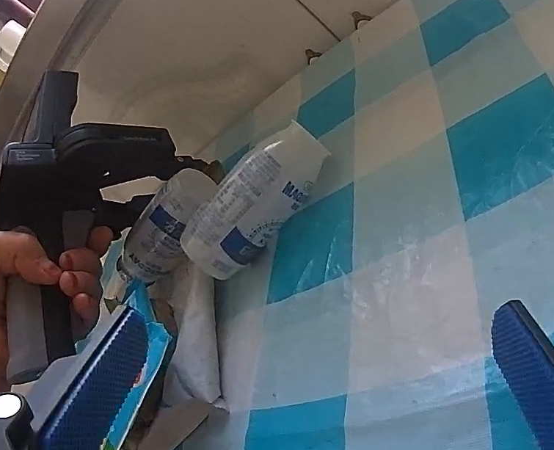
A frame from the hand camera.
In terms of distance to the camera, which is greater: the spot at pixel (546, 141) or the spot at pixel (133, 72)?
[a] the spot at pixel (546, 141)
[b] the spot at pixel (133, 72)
b
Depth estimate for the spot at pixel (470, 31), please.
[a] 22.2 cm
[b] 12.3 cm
a
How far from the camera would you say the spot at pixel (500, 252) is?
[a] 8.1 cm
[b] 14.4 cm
b
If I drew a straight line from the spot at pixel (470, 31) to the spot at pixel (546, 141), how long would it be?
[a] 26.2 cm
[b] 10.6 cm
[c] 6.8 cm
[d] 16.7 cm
b
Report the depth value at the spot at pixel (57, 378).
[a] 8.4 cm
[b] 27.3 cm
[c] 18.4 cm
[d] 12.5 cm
a
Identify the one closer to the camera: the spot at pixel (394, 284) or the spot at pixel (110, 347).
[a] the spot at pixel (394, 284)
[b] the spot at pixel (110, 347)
b
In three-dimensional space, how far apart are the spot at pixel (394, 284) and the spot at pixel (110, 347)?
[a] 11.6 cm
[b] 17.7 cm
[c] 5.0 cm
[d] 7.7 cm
a
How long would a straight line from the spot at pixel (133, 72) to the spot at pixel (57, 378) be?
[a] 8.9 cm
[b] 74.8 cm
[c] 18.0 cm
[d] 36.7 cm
d
